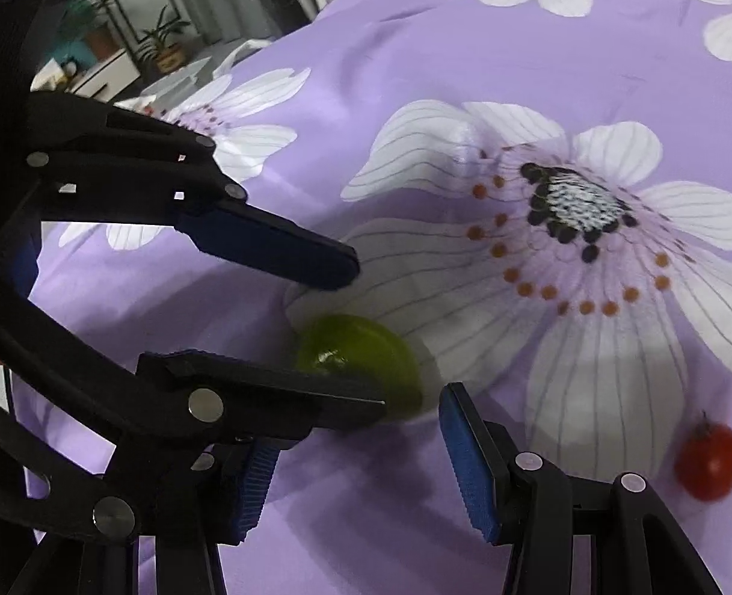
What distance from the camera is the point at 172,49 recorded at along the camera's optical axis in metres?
1.54

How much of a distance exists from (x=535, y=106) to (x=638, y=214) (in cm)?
12.1

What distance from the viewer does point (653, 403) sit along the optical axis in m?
0.10

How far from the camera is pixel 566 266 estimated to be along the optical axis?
13.1 centimetres

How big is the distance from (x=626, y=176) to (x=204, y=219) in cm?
20.2

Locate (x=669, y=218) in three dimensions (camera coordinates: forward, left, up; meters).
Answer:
(0.135, -0.151, 0.039)

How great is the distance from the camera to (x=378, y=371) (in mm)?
118

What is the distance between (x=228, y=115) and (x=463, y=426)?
0.29m

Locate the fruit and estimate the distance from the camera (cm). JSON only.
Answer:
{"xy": [361, 359], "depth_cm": 11.8}

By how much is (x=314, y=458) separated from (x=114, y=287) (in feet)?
0.54

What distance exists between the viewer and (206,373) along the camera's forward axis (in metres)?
0.07

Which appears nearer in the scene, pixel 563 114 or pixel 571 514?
pixel 571 514

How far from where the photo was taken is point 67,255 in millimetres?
225

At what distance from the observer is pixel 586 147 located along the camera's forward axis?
175 mm

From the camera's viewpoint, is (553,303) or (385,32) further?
(385,32)

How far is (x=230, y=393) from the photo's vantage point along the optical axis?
71 mm

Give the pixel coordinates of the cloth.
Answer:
(627, 565)

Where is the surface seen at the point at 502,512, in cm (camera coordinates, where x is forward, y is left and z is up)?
(6.6, -2.9, -4.6)

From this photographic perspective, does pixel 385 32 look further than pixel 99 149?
Yes
